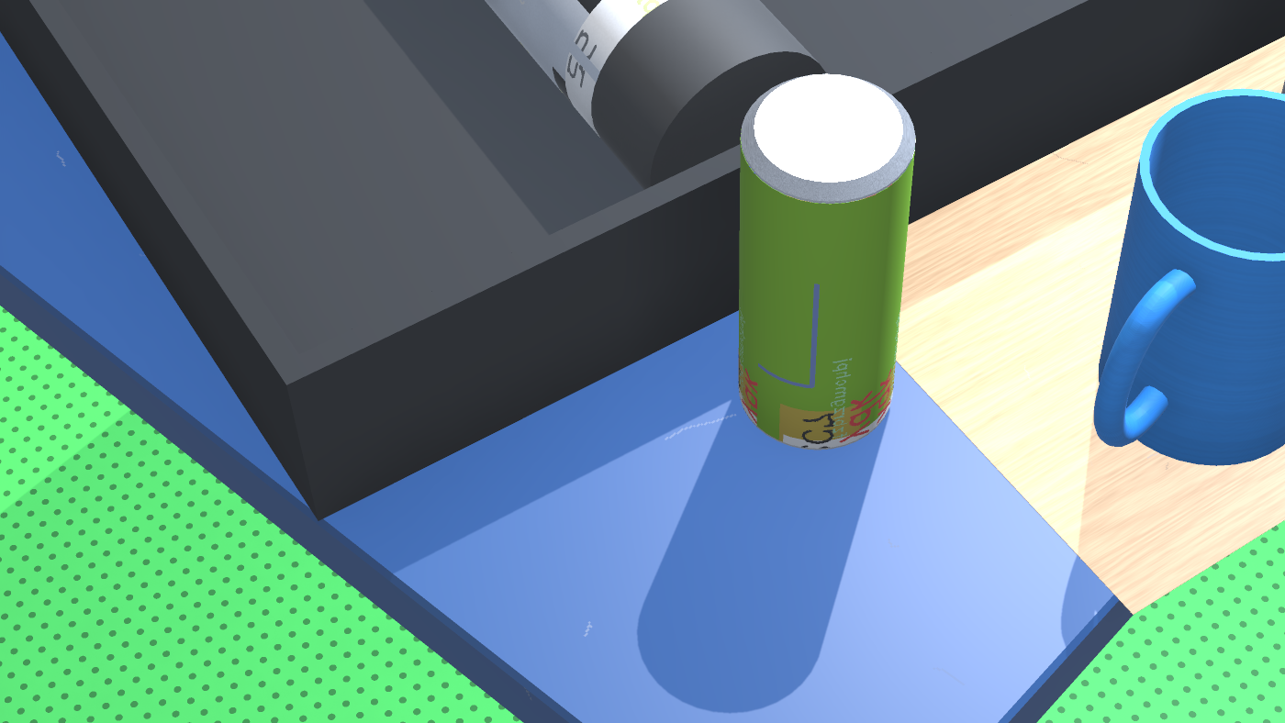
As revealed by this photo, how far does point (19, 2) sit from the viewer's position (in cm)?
88.6

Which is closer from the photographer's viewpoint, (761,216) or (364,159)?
(761,216)

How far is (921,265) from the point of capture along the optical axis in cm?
87.6

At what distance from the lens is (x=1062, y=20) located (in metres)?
0.85

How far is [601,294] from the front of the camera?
32.03 inches

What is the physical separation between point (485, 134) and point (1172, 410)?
0.28 meters

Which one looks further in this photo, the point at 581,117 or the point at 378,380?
the point at 581,117

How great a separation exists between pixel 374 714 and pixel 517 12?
852 mm

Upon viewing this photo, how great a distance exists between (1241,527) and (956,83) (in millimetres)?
179

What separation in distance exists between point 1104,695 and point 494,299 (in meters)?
0.97

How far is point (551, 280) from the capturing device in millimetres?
793

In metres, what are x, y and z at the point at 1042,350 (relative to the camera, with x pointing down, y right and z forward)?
(-0.004, 0.140, 0.851)

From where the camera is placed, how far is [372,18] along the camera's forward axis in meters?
0.96

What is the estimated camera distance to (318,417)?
0.78m

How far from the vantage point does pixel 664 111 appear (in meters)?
0.83

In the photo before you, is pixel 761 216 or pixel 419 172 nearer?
pixel 761 216

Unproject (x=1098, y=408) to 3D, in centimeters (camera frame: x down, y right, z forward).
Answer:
(1.5, 14.3, 76.5)
